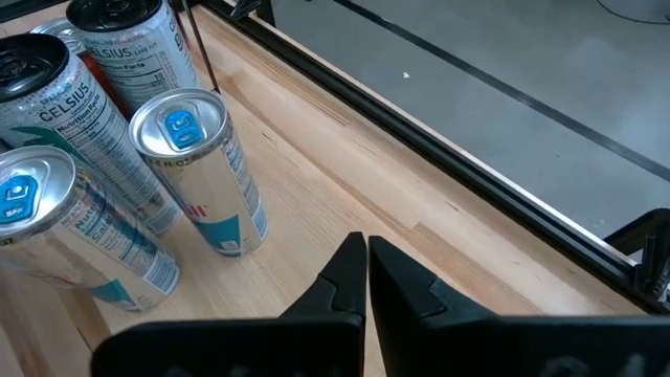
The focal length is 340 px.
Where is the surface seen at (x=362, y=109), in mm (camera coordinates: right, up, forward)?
(26, 99, 428)

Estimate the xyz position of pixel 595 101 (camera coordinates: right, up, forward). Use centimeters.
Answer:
(126.8, 43.7, 168.2)

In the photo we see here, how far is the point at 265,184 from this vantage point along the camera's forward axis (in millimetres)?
369

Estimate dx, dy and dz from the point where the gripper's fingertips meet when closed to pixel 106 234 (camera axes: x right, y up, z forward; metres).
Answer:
(-0.138, -0.006, 0.073)

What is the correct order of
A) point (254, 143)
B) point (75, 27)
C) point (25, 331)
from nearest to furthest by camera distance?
point (75, 27), point (25, 331), point (254, 143)

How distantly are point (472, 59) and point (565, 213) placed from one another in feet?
3.182

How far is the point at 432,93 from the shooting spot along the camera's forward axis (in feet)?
5.551

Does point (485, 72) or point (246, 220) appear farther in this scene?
point (485, 72)

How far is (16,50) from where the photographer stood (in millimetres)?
179

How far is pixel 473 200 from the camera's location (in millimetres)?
365

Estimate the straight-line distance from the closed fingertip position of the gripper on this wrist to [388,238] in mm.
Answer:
235

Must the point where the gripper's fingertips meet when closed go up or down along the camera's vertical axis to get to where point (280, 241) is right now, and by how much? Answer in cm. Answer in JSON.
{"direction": "down", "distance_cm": 2.7}

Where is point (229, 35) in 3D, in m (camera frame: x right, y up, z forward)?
(-0.173, 0.237, 0.521)

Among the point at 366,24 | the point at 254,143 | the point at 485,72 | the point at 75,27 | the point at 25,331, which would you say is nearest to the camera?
the point at 75,27

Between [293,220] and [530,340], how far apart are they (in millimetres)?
274

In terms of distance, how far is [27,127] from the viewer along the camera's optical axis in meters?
0.171

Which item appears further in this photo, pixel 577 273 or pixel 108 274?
pixel 577 273

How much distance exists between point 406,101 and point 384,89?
12.9 cm

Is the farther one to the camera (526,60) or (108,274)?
(526,60)

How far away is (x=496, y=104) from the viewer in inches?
65.26

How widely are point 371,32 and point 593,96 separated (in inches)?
47.89

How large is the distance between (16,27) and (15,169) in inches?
21.63

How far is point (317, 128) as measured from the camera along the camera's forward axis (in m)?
0.419

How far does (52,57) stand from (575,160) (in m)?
1.751

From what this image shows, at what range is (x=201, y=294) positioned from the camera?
263 mm

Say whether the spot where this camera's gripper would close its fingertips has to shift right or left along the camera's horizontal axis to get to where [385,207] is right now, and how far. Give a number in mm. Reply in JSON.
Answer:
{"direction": "right", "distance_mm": 36}

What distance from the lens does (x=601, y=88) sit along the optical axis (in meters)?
1.736
